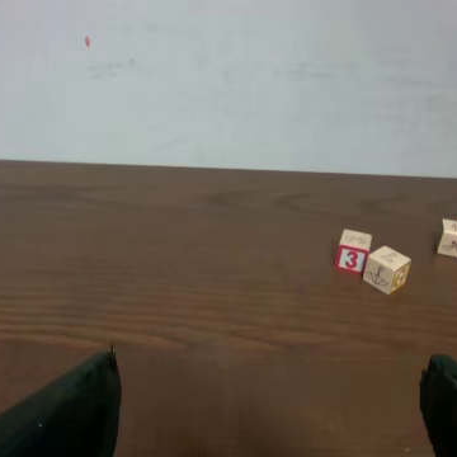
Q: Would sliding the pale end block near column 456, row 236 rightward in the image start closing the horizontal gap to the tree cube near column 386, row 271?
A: no
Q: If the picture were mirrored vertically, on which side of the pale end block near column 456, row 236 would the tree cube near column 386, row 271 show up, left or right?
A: left
